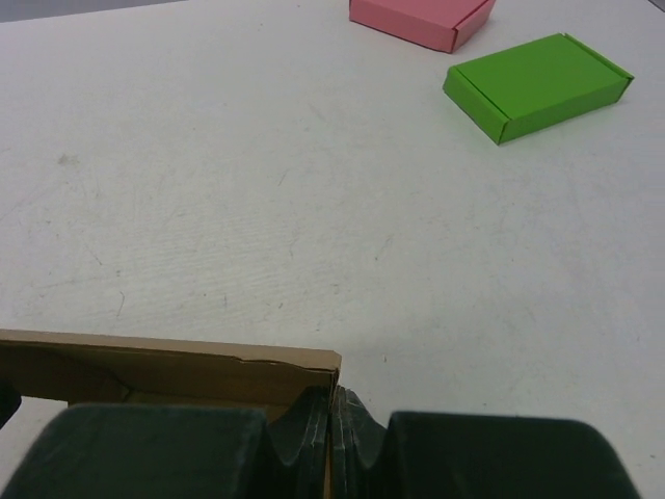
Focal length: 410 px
1. Relative to the camera, is the spot at pixel 416,346 farther off than the spot at pixel 450,192? True or false?
false
2. Please determine whether the spot at pixel 326,289 is closer to the camera than the spot at pixel 46,192. True or false?
true
3. The spot at pixel 205,128 — depth? Measure in centimeters.
35.5cm
4. What is the distance between the camera and the spot at pixel 128,124? Measure in centimeters.
36.4cm
5. What depth would a depth sensor at the camera report for the spot at pixel 289,158? Measure in centimeters.
32.7cm
6. What's the straight distance from the spot at pixel 289,158 over to the spot at pixel 416,346? Measure in centimeters.
17.9cm
